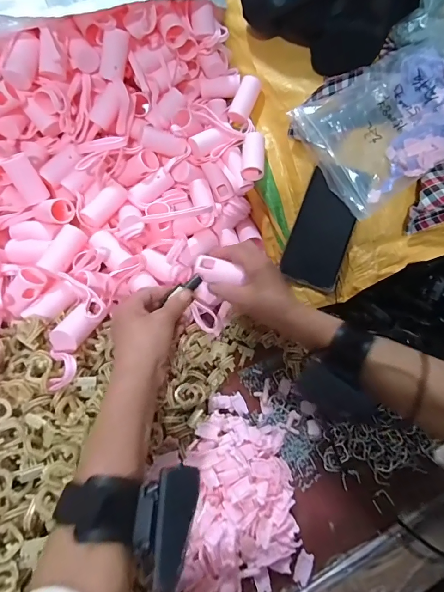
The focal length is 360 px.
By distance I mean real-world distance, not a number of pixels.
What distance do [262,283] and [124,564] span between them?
10.02 inches

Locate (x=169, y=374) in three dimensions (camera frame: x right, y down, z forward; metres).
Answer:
(-0.058, 0.085, 0.421)

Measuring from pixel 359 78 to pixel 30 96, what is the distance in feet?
1.41

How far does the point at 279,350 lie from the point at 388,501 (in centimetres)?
18.7

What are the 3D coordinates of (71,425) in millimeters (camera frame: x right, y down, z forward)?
(-140, 117, 360)

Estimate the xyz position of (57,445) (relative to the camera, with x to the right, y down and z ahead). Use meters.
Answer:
(-0.154, 0.137, 0.364)

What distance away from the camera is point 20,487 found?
35.3 cm

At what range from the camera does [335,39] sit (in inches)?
16.46

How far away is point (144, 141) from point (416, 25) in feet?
1.27

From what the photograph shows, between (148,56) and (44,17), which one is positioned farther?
(148,56)

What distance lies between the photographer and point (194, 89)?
1.702ft

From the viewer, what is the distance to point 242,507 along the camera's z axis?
364 millimetres

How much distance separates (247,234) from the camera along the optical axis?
0.51 meters

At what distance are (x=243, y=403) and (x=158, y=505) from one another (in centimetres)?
17.3

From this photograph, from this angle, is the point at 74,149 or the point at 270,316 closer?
the point at 270,316

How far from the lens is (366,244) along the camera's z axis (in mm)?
449

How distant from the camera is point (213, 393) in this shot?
0.44 meters

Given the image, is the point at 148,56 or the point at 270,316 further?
the point at 148,56

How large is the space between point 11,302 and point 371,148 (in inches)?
18.37

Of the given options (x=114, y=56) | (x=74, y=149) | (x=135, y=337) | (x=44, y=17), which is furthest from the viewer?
(x=74, y=149)

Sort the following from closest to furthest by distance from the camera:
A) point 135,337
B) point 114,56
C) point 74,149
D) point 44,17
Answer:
1. point 135,337
2. point 44,17
3. point 114,56
4. point 74,149

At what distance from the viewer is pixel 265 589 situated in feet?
1.18

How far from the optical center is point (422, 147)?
42.3 cm
